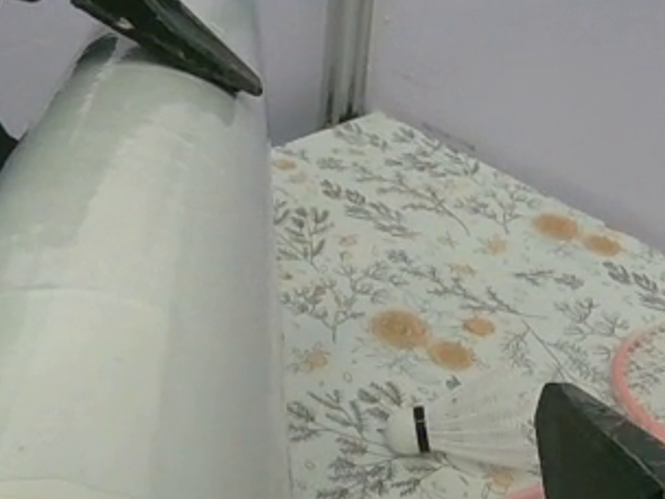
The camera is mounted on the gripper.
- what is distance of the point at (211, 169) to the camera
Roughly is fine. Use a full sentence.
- From the look of it, the point at (211, 169) is 186 mm from the camera.
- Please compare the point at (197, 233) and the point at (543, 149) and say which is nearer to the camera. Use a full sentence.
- Of the point at (197, 233) and the point at (543, 149), the one in front from the camera's view is the point at (197, 233).
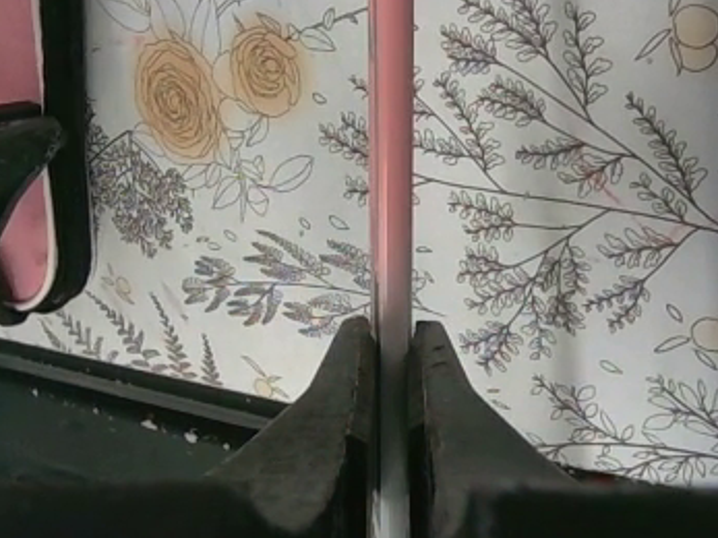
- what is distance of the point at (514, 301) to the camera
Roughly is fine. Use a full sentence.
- From the look of it, the point at (514, 301) is 211 mm from the camera.
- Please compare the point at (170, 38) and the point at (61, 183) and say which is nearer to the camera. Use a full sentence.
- Of the point at (170, 38) and the point at (61, 183), the one in front from the camera's view is the point at (170, 38).
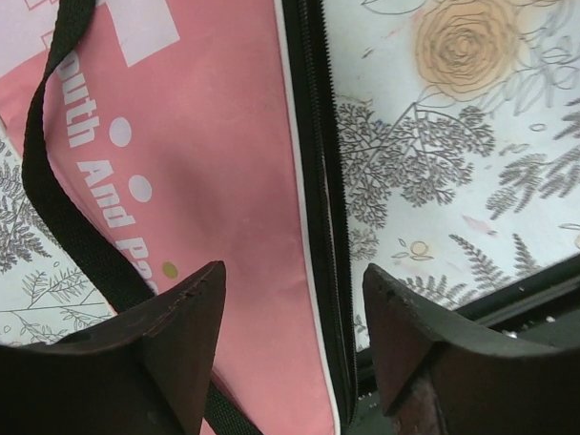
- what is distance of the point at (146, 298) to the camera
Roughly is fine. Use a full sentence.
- From the look of it, the point at (146, 298) is 176 mm from the camera.
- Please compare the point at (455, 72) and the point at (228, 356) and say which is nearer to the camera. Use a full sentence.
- Of the point at (455, 72) and the point at (228, 356), the one in front from the camera's view is the point at (455, 72).
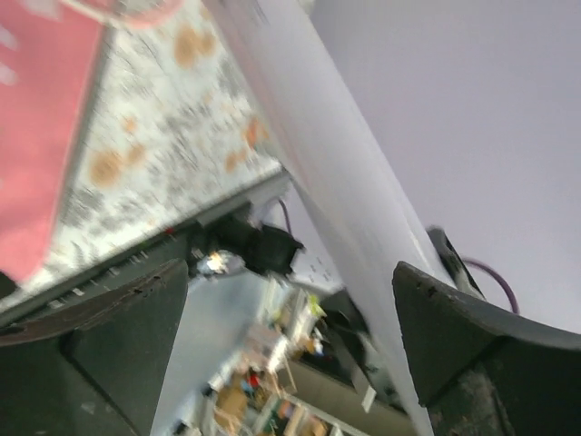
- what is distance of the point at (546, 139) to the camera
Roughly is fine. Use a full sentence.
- From the look of it, the point at (546, 139) is 650 mm from the camera.
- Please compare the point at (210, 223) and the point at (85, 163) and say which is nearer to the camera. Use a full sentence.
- Of the point at (210, 223) and the point at (85, 163), the one in front from the camera's view is the point at (85, 163).
